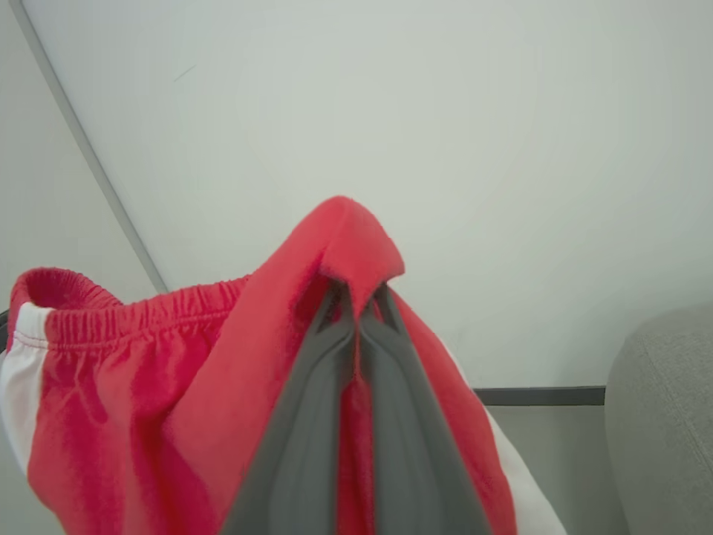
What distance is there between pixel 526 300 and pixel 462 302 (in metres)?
0.12

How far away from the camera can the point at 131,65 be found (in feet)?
2.69

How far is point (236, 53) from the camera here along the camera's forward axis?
0.72 meters

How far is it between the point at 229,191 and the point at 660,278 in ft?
2.81

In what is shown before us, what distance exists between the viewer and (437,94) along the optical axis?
0.63 metres

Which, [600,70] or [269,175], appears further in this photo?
[269,175]

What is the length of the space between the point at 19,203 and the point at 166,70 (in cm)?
43.1

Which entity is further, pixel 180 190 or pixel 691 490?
pixel 180 190

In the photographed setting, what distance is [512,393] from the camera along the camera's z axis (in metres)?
0.79

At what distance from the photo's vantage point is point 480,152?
2.085 feet

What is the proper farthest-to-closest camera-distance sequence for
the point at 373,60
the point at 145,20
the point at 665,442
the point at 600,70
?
the point at 145,20 → the point at 373,60 → the point at 600,70 → the point at 665,442

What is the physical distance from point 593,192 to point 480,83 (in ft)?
0.81

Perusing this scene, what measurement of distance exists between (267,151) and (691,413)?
761 millimetres

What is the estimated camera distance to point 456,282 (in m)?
0.74

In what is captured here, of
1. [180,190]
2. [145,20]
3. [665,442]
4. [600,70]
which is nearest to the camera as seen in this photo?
[665,442]

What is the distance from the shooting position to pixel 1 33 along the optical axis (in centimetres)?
76.1

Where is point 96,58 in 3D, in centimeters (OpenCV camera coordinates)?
(-60.8, -48.9, 84.6)

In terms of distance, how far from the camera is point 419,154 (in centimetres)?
67.3

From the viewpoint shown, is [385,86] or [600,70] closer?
[600,70]

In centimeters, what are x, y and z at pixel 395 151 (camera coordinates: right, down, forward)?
(7.1, -21.1, 68.7)

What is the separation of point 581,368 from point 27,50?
137.7cm

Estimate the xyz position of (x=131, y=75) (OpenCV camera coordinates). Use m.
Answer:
(-0.510, -0.437, 0.830)

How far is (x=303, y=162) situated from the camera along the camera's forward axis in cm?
76.0
